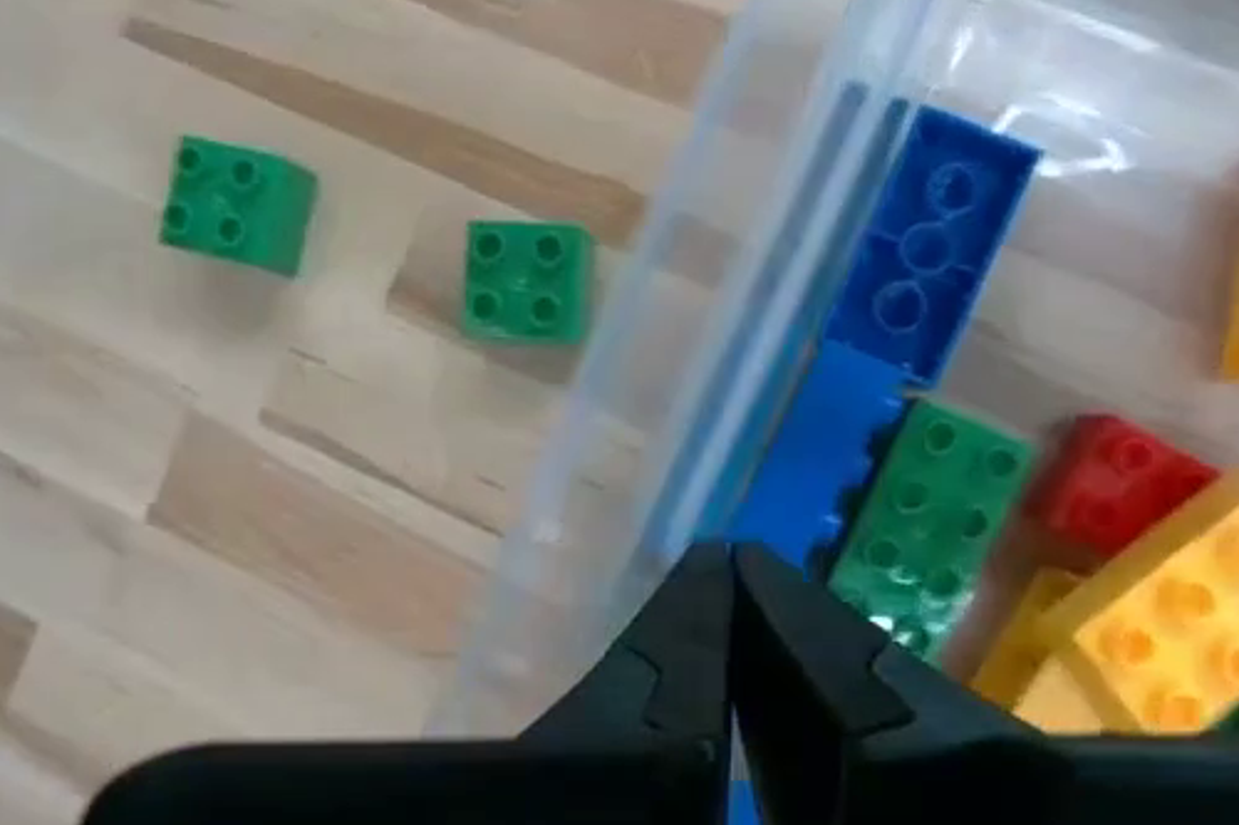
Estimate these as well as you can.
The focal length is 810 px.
Q1. depth from camera for the green block at (239,206)
Round it.
A1. 22 centimetres.

Q2. the small blue block at (960,177), width
Round it.
A2. 3 centimetres.

Q3. What's the depth to the small yellow block at (1235,583)? Round it.
A3. 18 centimetres.

Q4. Please tell me the depth of the small blue block at (960,177) as seen from the camera. Round it.
A4. 20 centimetres.

Q5. how far the small blue block at (960,177) from the small yellow block at (1235,583)
Round it.
A5. 11 centimetres.

